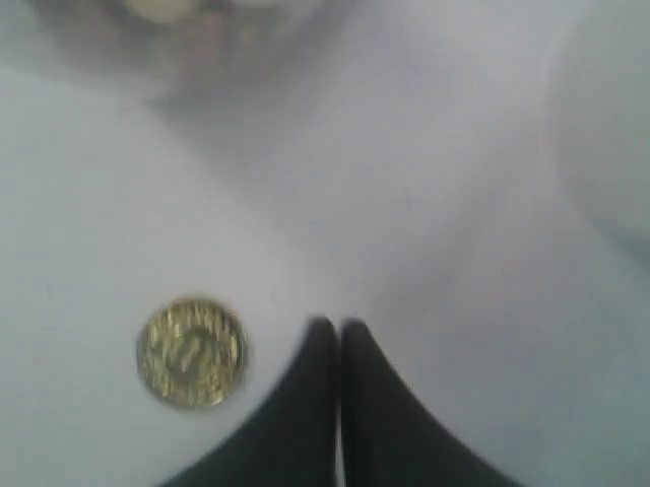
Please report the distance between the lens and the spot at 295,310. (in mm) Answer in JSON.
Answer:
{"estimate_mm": 158}
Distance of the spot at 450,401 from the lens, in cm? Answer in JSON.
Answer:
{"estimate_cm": 16.8}
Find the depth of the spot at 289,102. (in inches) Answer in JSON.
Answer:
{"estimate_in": 6.0}
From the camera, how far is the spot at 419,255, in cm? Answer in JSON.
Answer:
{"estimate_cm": 16.3}
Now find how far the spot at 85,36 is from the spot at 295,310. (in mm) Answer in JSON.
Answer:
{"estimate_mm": 101}
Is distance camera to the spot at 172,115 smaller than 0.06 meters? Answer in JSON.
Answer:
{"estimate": false}
